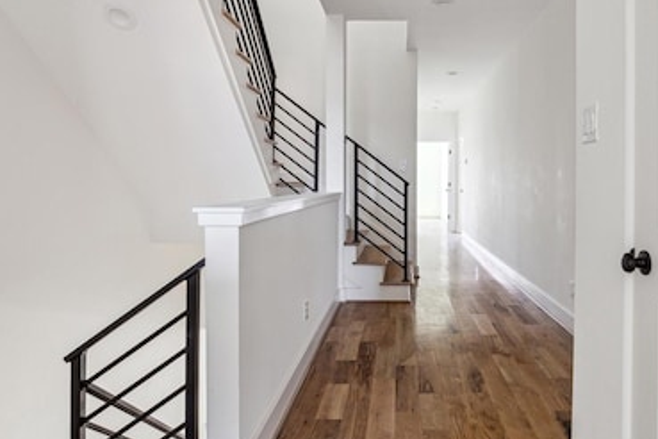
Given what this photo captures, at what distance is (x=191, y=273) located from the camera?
6.33ft

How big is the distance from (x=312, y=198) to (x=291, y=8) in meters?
3.27

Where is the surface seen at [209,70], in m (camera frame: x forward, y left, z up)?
(2.95, 0.64, 0.82)

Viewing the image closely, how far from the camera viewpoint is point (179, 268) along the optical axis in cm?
463

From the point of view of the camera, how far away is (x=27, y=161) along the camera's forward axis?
11.9 feet

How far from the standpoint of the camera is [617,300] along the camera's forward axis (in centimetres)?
140

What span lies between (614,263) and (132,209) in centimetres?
369

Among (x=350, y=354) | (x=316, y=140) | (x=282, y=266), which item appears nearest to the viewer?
(x=282, y=266)

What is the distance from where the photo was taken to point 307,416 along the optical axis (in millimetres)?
2532

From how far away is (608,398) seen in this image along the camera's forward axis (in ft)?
4.77

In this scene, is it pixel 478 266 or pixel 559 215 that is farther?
pixel 478 266

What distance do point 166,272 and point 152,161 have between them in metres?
1.08

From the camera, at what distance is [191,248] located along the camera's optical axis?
4648mm

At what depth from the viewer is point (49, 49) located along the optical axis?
315cm

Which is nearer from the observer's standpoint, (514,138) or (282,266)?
(282,266)

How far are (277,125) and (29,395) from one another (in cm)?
311

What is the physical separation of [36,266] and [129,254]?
0.66 meters

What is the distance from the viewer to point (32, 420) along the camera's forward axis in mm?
4142

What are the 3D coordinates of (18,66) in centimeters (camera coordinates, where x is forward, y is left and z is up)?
(333, 180, 91)

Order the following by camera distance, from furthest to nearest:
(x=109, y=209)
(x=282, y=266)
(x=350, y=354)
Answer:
(x=109, y=209)
(x=350, y=354)
(x=282, y=266)

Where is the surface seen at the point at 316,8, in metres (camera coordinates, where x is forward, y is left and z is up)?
(5.69, 0.12, 2.29)

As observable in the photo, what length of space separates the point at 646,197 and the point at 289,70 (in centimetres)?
496

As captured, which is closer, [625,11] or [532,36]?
[625,11]
